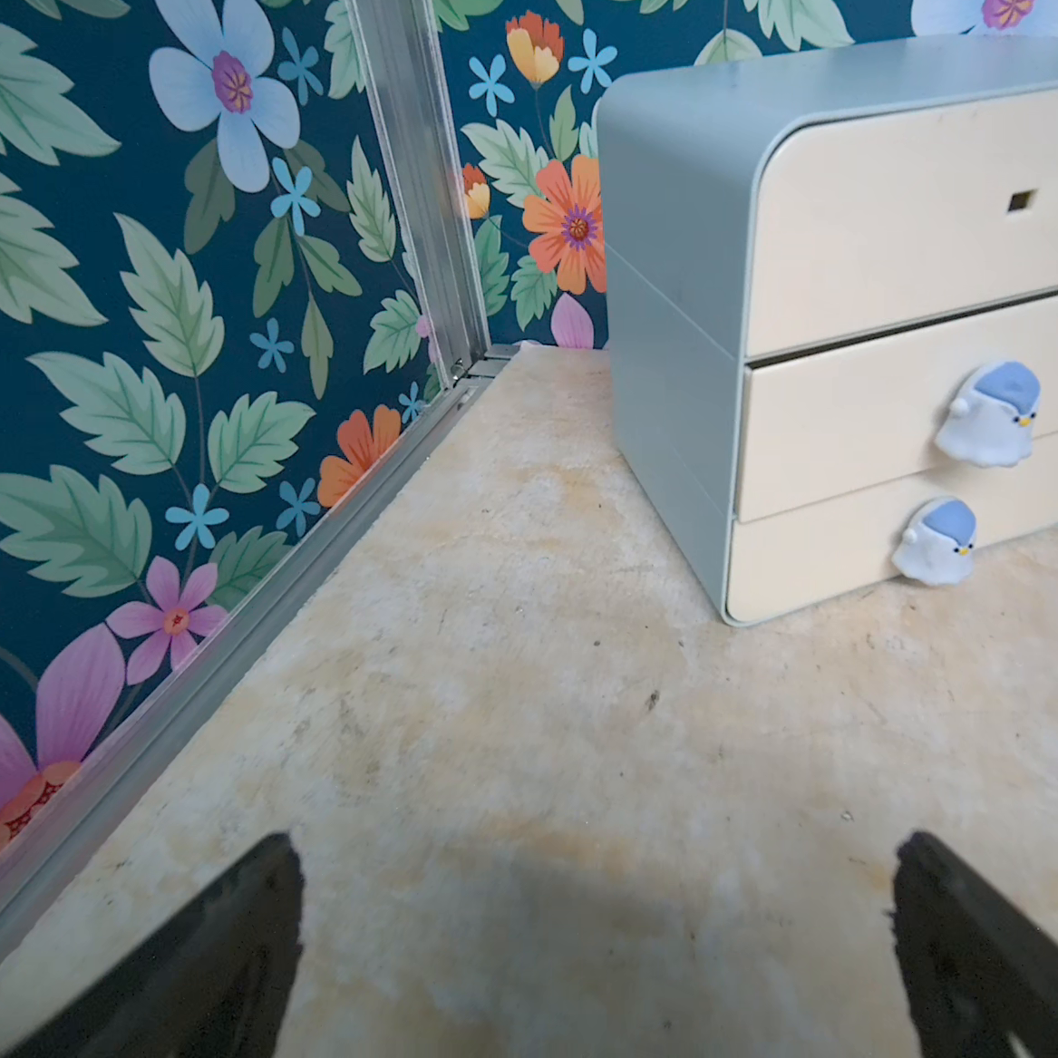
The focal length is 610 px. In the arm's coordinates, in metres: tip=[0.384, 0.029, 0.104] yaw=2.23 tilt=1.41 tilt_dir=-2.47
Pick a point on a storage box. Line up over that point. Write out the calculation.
Storage box: pixel (886, 217)
Spot straight below the gripper: (634, 1056)
Gap right in the picture ≈ 0.075 m
Gap up in the picture ≈ 0.125 m
Picture right, in the arm's axes = (cos(yaw), sin(yaw)) = (cos(2.23), sin(2.23)) = (-0.612, 0.790)
Picture up, in the arm's axes = (-sin(yaw), cos(yaw)) = (-0.790, -0.612)
Move = gap right × picture right + gap up × picture up = 0.075 × (-0.612, 0.790) + 0.125 × (-0.790, -0.612) = (-0.145, -0.017) m
Goal = tip + move = (0.384, 0.029) + (-0.145, -0.017) = (0.239, 0.012) m
Length of the move = √((-0.145)² + (-0.017)²) = 0.146 m
Lined up before the move (within 0.02 m)? 0.146 ≥ 0.02, so no
